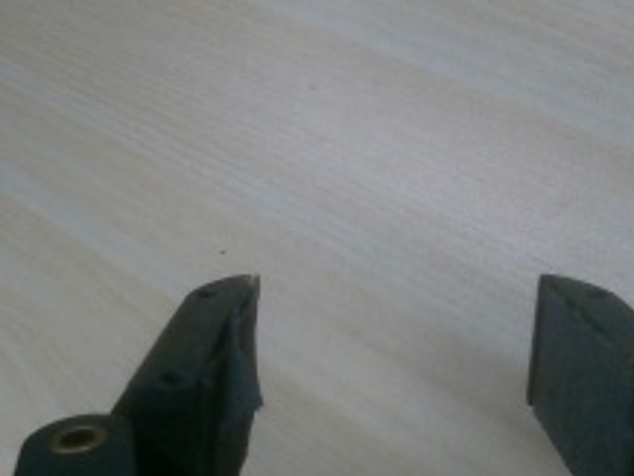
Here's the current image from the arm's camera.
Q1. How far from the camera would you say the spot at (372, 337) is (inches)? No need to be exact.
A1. around 6 in

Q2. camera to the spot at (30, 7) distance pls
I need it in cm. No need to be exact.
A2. around 21 cm

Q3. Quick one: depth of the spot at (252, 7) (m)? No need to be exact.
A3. around 0.18 m

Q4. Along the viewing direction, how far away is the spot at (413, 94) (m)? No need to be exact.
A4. around 0.16 m

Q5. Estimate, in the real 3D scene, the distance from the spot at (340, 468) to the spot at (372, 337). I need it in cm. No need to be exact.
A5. around 3 cm

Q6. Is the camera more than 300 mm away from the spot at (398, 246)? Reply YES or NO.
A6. NO

